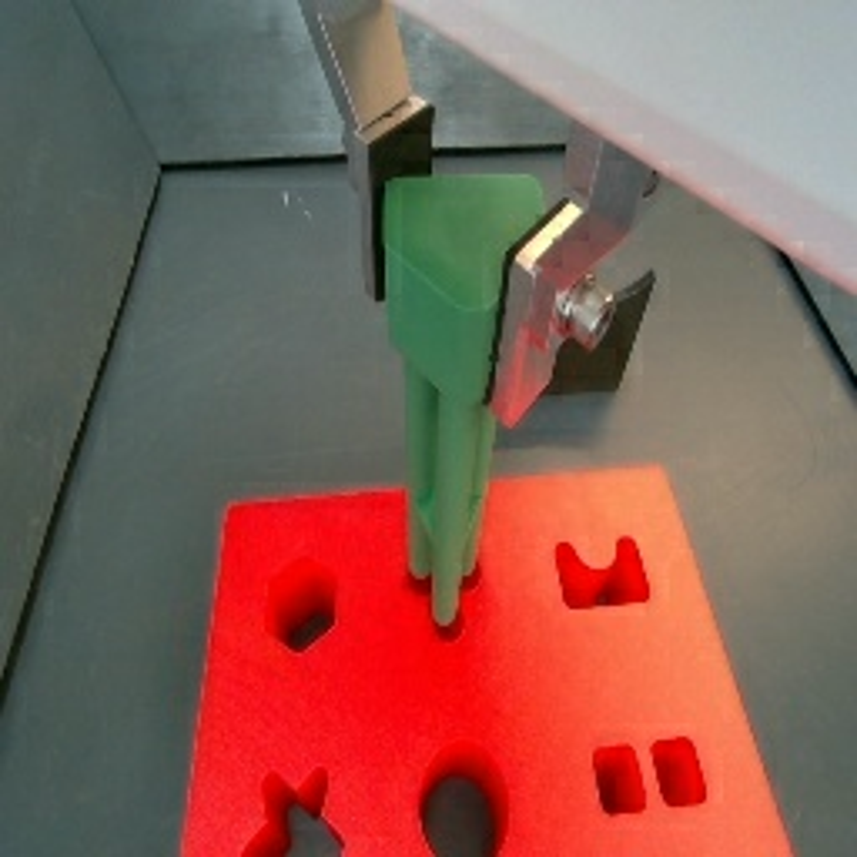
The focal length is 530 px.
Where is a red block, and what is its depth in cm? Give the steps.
Position in the image: (600, 711)
Opposite edges: (209, 662), (728, 662)
Size in the image = 728 - 209 = 519 px
True size: about 22.6 cm
Distance = focal length * true size / size in the image = 530 * 22.6 / 519 = 23.1 cm
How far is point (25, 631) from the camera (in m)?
0.284
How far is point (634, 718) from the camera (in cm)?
21.6
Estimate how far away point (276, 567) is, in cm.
24.8
